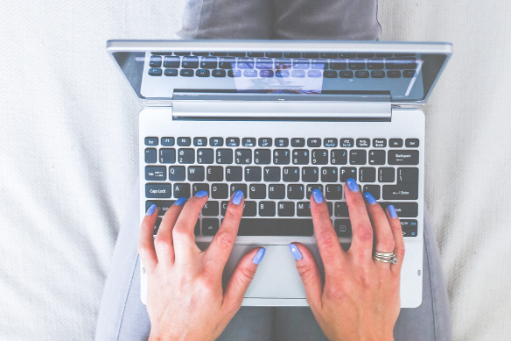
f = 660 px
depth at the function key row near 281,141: 59.7 cm
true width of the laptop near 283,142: 25.9 cm
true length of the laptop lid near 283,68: 28.1 cm
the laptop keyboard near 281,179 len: 24.7 cm
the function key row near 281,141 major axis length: 24.8 cm
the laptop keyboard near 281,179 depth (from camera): 59.8 cm
